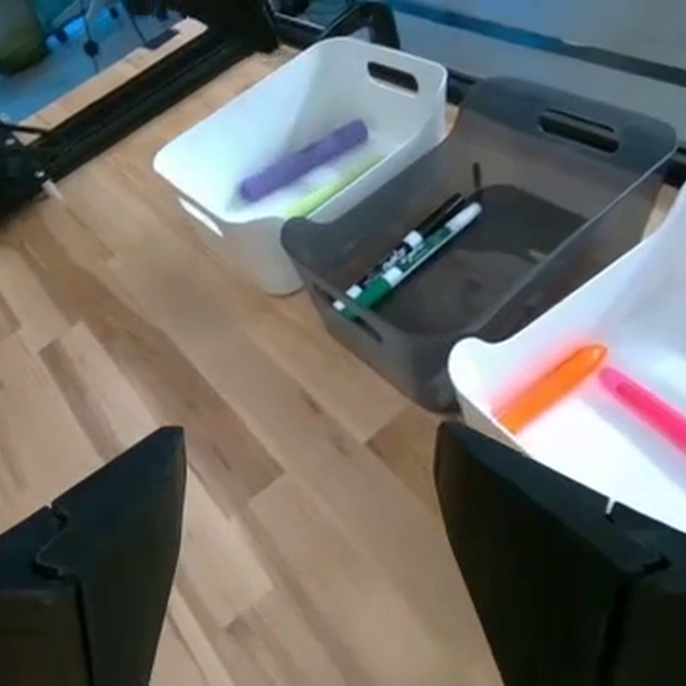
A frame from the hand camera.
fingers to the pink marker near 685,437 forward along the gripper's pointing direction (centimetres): 16.7
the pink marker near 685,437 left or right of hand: right
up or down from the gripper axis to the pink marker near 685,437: down
